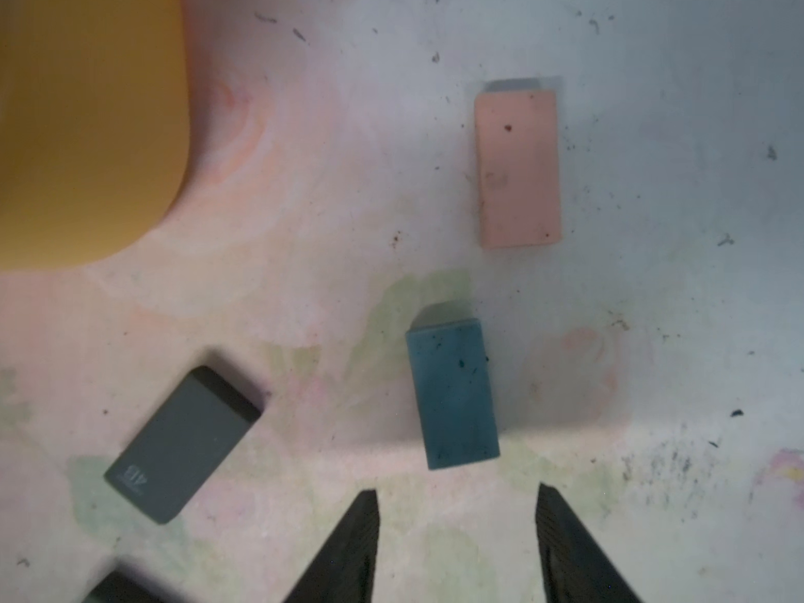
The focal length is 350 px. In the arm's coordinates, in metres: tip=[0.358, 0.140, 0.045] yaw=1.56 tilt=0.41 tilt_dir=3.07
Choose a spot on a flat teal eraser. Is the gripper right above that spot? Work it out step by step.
Flat teal eraser: pixel (452, 394)
Where the gripper would land: (448, 462)
Error right in the image ≈ 0.002 m
Error up in the image ≈ 0.022 m
Image right, in the arm's axes = (cos(yaw), sin(yaw)) = (cos(1.56), sin(1.56)) = (0.011, 1.000)
Image up, in the arm's axes = (-sin(yaw), cos(yaw)) = (-1.000, 0.011)
Move = error right * image right + error up * image up = 0.002 * (0.011, 1.000) + 0.022 * (-1.000, 0.011) = (-0.022, 0.002) m
Target = tip + move = (0.358, 0.140) + (-0.022, 0.002) = (0.336, 0.142) m
Length of the move = sqrt((-0.022)^2 + 0.002^2) = 0.022 m
Lined up (within 0.02 m)? 0.022 >= 0.02, so no
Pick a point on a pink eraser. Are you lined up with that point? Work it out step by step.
Pink eraser: pixel (519, 168)
Where the gripper would land: (448, 462)
Error right in the image ≈ 0.022 m
Error up in the image ≈ 0.090 m
Image right, in the arm's axes = (cos(yaw), sin(yaw)) = (cos(1.56), sin(1.56)) = (0.011, 1.000)
Image up, in the arm's axes = (-sin(yaw), cos(yaw)) = (-1.000, 0.011)
Move = error right * image right + error up * image up = 0.022 * (0.011, 1.000) + 0.090 * (-1.000, 0.011) = (-0.090, 0.023) m
Target = tip + move = (0.358, 0.140) + (-0.090, 0.023) = (0.268, 0.163) m
Length of the move = sqrt((-0.090)^2 + 0.023^2) = 0.093 m
Lined up (within 0.02 m)? 0.093 >= 0.02, so no
